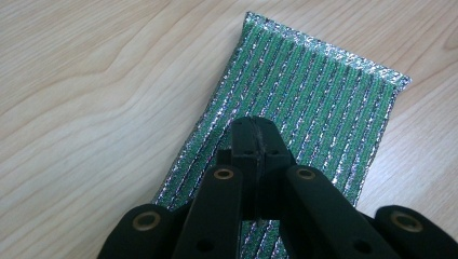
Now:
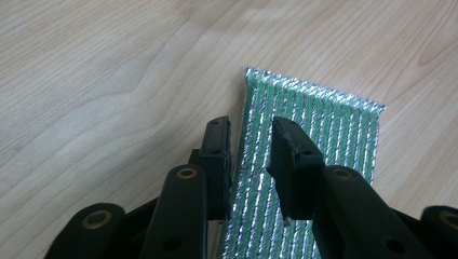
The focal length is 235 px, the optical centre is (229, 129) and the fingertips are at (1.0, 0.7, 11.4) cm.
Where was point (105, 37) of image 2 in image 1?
[86, 21]
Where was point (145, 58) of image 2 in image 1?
[120, 41]
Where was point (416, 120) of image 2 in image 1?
[437, 118]
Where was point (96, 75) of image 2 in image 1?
[72, 56]
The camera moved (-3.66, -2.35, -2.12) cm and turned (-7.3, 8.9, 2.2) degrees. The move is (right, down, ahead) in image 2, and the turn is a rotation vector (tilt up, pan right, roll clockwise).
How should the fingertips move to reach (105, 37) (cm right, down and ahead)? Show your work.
In image 1: (86, 21)
Lens distortion: small
Corrected for the turn = (86, 21) rotated by (7.3, -8.9, -2.2) degrees = (10, -27)
Parallax in x = 10 − 105 = -95 px
Pixels from centre = 10 − 229 = -219 px
Depth = (focal length × move right − pixels from centre × move ahead) / parallax = (235 × (-3.66) − (-219) × (-2.12)) / (-95) = (-860.1 − 464.28) / (-95) = -1324.38 / (-95) = 13.9 cm
Right of the camera = (x − centre x) × depth / focal length = (105 − 229) × 13.9 / 235 = -7.3 cm
Down from the camera = (y − centre y) × depth / focal length = (37 − 129) × 13.9 / 235 = -5.4 cm
From the fingertips = (right, down, depth) − fingertips = (-7.3, -5.4, 13.9) − (1.0, 0.7, 11.4) = (-8.3, -6.1, 2.5) cm
Between the fingers? no
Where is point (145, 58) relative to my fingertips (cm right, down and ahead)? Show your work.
In image 1: (120, 41)
Lens distortion: small
Corrected for the turn = (120, 41) rotated by (7.3, -8.9, -2.2) degrees = (58, 0)
Parallax in x = 58 − 145 = -87 px
Pixels from centre = 58 − 229 = -171 px
Depth = (focal length × move right − pixels from centre × move ahead) / parallax = (235 × (-3.66) − (-171) × (-2.12)) / (-87) = (-860.1 − 362.52) / (-87) = -1222.62 / (-87) = 14.1 cm
Right of the camera = (x − centre x) × depth / focal length = (145 − 229) × 14.1 / 235 = -5.0 cm
Down from the camera = (y − centre y) × depth / focal length = (58 − 129) × 14.1 / 235 = -4.3 cm
From the fingertips = (right, down, depth) − fingertips = (-5.0, -4.3, 14.1) − (1.0, 0.7, 11.4) = (-6.0, -5.0, 2.7) cm
Between the fingers? no
